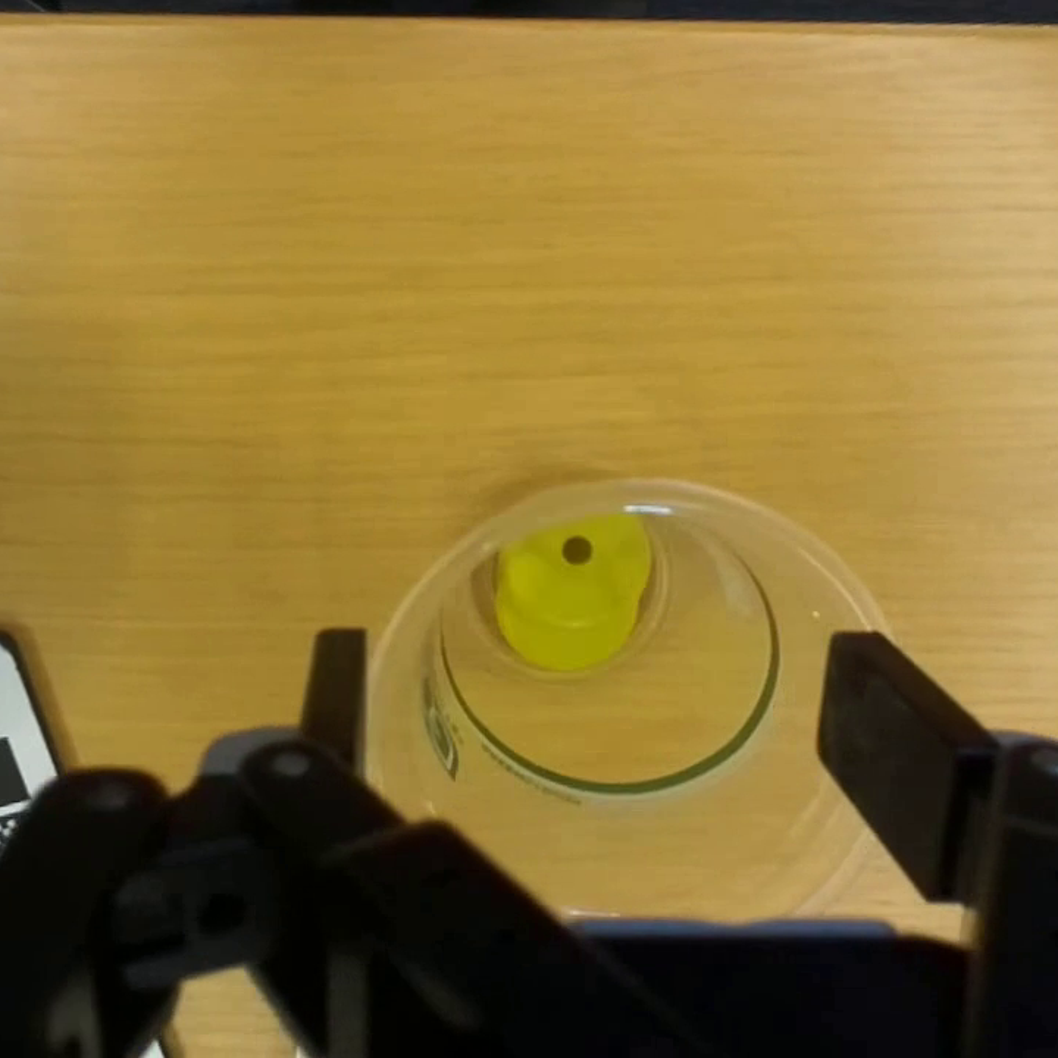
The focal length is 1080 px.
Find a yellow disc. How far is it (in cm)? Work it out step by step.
Pixel: (569, 570)
Opposite edges: (497, 615), (648, 578)
Size in pixels = √((648 - 497)² + (615 - 578)²) = 155 px
Actual size ≈ 4.1 cm
Distance from the camera = focal length · actual size / size in pixels = 1080 · 4.1 / 155 = 28.6 cm
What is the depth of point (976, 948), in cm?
8.5
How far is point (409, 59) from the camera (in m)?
0.259
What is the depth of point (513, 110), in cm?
26.1
